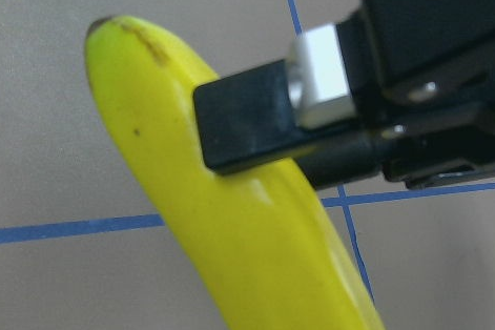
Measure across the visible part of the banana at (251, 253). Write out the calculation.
Physical size ≈ 3.7 cm
Opposite edges: (202, 277), (327, 218)
Apparent size = √((327 − 202)² + (277 − 218)²) = 138 px
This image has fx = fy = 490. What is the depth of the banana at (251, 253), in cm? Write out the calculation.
Depth = focal length × physical size ÷ apparent size = 490 × 3.7 ÷ 138 = 13.1 cm
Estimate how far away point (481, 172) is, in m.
0.137
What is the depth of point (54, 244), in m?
0.335
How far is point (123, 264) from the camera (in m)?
0.362
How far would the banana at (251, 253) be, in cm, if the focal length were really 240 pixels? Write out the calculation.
Depth = focal length × physical size ÷ apparent size = 240 × 3.7 ÷ 138 = 6.4 cm
